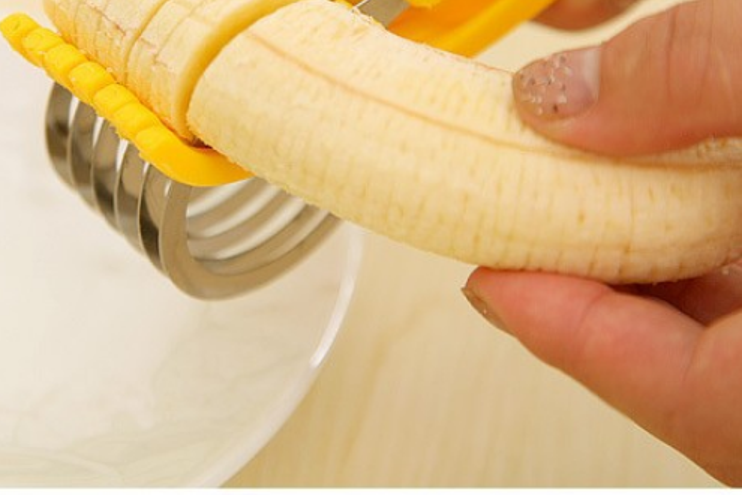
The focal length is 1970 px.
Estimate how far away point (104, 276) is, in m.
0.399
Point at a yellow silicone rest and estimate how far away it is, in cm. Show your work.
Pixel: (116, 107)
Endpoints: (2, 20), (230, 182)
Size in pixels = sqrt((230 - 2)^2 + (182 - 20)^2) = 280 px
Actual size ≈ 4.6 cm
Distance from the camera = focal length * actual size / size in pixels = 1970 * 4.6 / 280 = 32.4 cm
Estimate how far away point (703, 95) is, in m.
0.302
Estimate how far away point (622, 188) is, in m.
0.313
